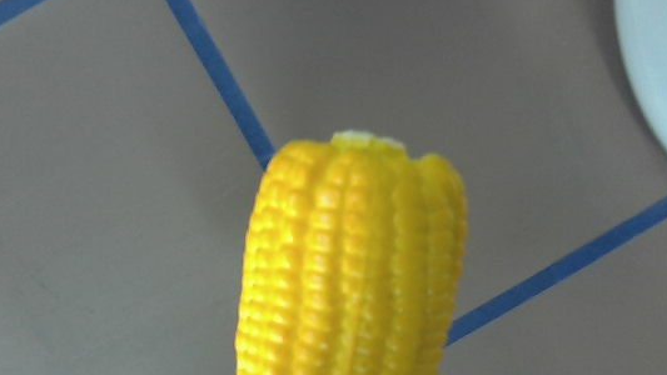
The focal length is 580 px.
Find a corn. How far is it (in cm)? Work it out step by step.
Location: (357, 230)
Edge pixels: (238, 322), (441, 351)
Size in pixels = √((441 - 238)² + (351 - 322)²) = 205 px
Real size ≈ 4.7 cm
Distance = focal length × real size / size in pixels = 580 × 4.7 / 205 = 13.3 cm
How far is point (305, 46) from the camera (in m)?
0.27
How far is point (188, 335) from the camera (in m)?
0.28
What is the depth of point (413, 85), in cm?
27.6
